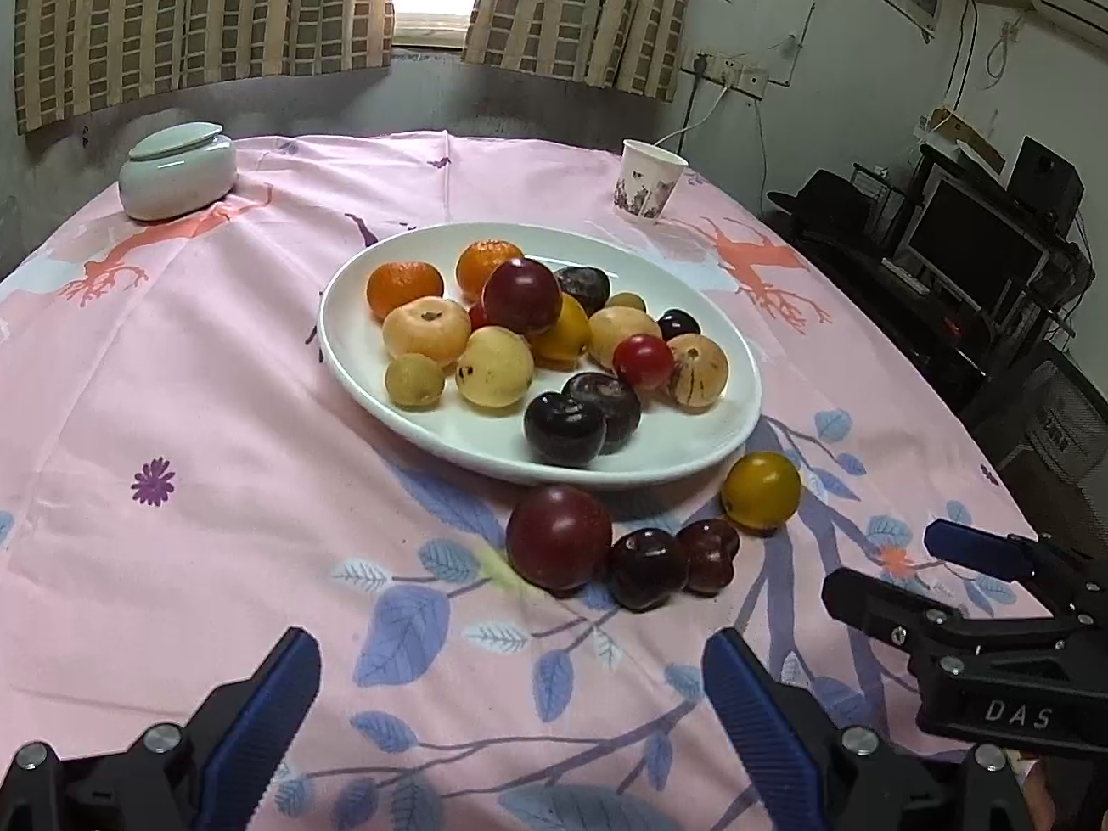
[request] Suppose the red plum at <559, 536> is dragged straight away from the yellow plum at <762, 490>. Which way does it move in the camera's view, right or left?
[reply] left
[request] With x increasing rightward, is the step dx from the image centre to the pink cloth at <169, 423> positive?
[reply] no
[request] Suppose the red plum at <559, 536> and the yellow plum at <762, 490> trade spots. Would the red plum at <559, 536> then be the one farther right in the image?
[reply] yes
